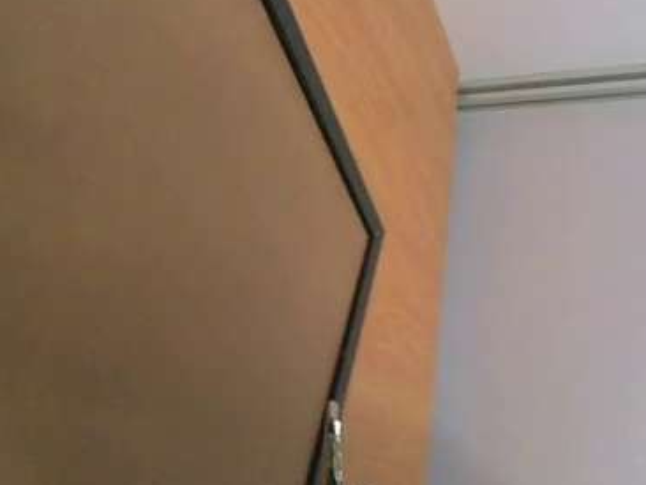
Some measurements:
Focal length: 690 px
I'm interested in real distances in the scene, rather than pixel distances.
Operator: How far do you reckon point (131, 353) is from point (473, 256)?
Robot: Around 61.2 cm.
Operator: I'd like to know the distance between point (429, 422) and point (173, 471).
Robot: Around 49.1 cm.
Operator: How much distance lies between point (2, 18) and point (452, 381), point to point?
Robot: Around 64.5 cm.
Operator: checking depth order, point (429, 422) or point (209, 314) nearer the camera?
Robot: Point (209, 314).
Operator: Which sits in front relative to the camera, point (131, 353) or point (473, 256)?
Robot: Point (131, 353).
